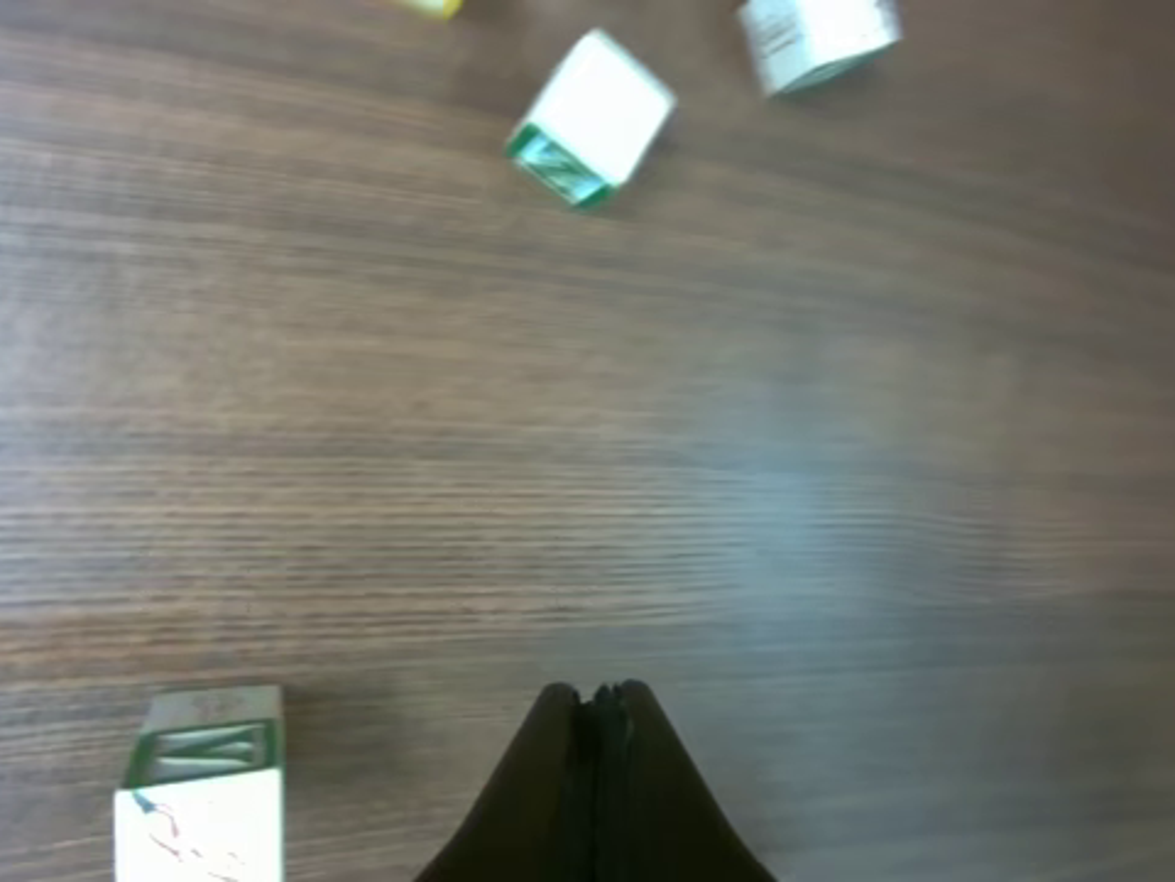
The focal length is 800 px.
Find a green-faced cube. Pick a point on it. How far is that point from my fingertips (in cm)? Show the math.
Where the fingertips would meet: pixel (593, 723), depth: about 9.5 cm
Green-faced cube: pixel (603, 109), depth: about 21.2 cm
Forward = object depth - fingertip depth = 21.2 - 9.5 = 11.7 cm
Right of the fingertips: about 0.1 cm
Down from the fingertips: about -12.3 cm
Straight-line distance = sqrt(forward^2 + right^2 + down^2) = sqrt(11.7^2 + 0.1^2 + (-12.3)^2) = 17.0 cm
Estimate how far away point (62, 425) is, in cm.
19.5
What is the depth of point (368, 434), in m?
0.222
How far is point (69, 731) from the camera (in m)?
0.198
